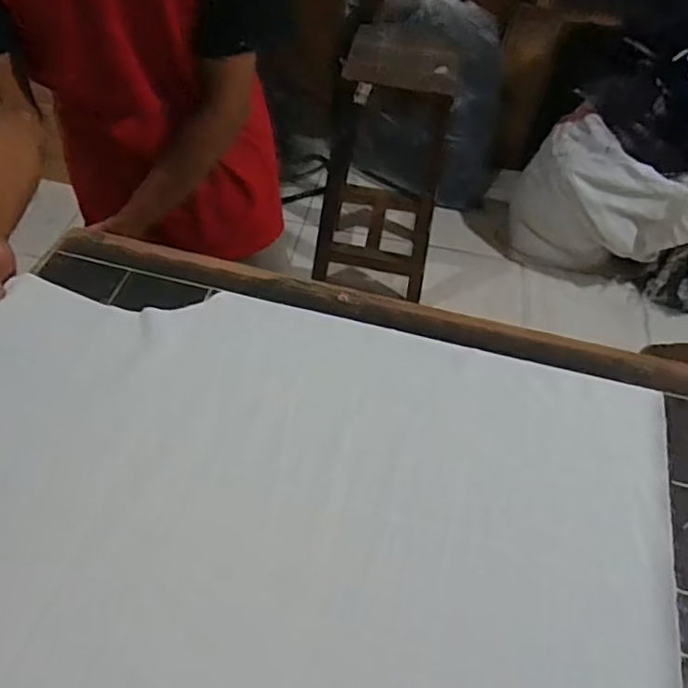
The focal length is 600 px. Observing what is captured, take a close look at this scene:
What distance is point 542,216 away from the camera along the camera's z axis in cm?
202.1

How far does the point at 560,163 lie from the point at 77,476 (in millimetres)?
1750

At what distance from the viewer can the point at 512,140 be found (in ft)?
8.205

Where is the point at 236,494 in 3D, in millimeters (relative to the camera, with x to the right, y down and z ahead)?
(-100, 139, 555)

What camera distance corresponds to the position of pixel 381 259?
188.5 cm

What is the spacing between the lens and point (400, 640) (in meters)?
0.494

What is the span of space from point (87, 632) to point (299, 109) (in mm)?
2390

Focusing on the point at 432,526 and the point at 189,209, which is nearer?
the point at 432,526

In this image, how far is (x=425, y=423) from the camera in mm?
596

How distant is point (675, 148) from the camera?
173.1 cm

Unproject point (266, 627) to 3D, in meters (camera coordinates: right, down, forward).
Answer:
(-0.065, 0.236, 0.500)

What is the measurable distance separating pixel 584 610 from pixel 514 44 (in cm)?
219.2

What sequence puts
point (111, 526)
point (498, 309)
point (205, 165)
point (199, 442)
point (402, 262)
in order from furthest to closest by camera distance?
point (498, 309) → point (402, 262) → point (205, 165) → point (199, 442) → point (111, 526)

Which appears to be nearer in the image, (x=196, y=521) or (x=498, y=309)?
(x=196, y=521)

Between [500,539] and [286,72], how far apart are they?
7.680 ft

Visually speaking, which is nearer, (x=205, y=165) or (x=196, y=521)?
(x=196, y=521)

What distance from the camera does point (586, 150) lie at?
6.159 feet

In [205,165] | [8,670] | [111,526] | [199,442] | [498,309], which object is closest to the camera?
[8,670]

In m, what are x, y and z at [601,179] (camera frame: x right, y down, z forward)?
(0.792, -0.505, 1.847)

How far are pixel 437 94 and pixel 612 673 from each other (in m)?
1.208

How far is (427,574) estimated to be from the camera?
0.517 metres

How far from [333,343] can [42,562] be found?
1.101ft

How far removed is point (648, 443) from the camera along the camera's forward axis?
589mm
